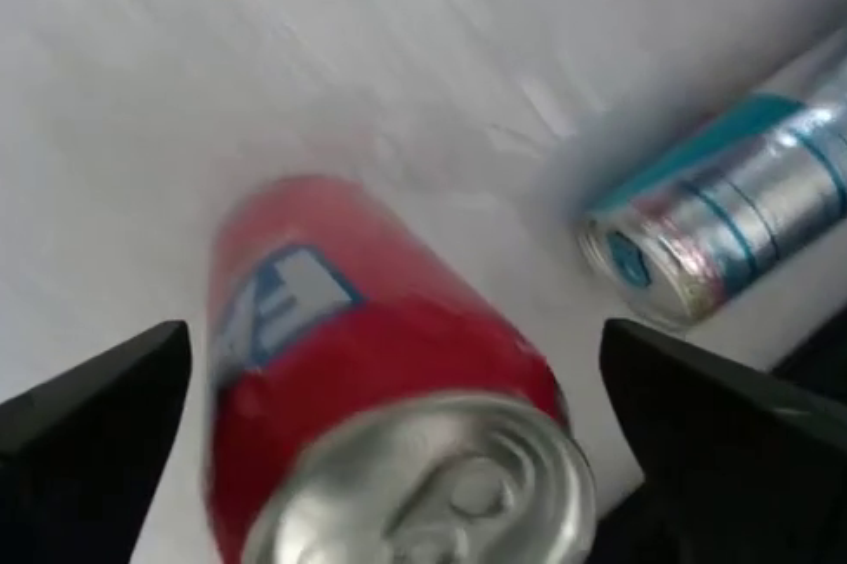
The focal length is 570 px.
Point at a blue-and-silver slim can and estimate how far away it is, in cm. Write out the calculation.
Location: (769, 183)
Endpoints: (732, 108), (821, 233)
Apparent size = √((821 − 732)² + (233 − 108)²) = 153 px
Actual size ≈ 5.0 cm
Depth = focal length × actual size / apparent size = 570 × 5.0 / 153 = 18.6 cm
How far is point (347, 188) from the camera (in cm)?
19.2
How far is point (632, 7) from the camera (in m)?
0.20
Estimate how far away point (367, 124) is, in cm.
19.0
